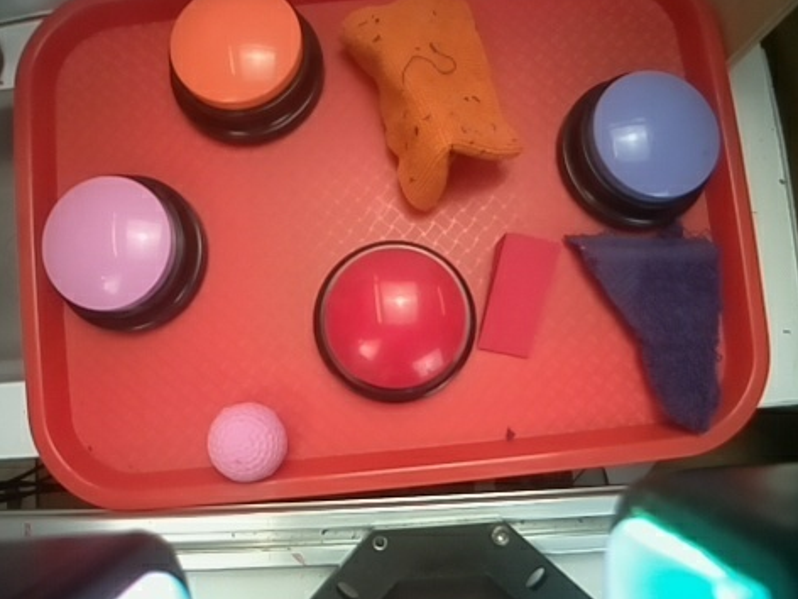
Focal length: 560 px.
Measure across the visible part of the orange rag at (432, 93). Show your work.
Actual span: about 6.5 cm
Endpoints: (381, 114), (491, 70)
Apparent span = sqrt((491 - 381)^2 + (114 - 70)^2) = 118 px
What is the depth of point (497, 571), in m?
0.272
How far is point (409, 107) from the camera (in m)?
0.273
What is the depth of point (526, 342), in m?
0.307
